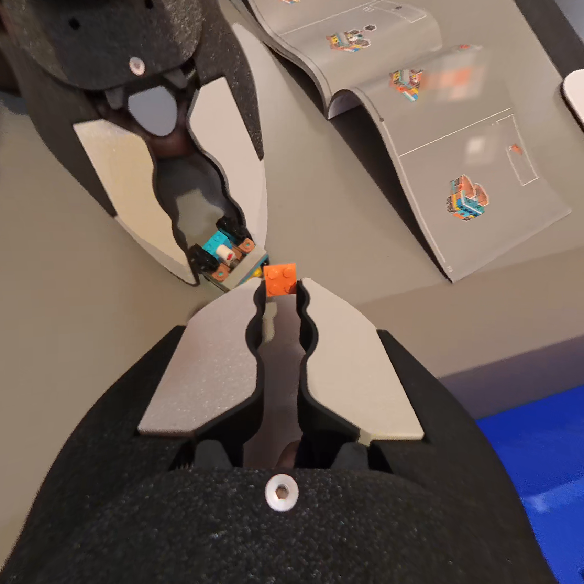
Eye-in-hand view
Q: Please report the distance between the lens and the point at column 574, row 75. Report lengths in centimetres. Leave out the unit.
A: 28
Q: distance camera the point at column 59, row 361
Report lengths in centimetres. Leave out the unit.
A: 16
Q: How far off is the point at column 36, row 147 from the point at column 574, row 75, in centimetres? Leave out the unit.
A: 47
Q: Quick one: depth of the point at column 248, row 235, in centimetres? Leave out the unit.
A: 17
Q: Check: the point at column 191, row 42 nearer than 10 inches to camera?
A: Yes
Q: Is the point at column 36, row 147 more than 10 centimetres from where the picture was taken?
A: Yes
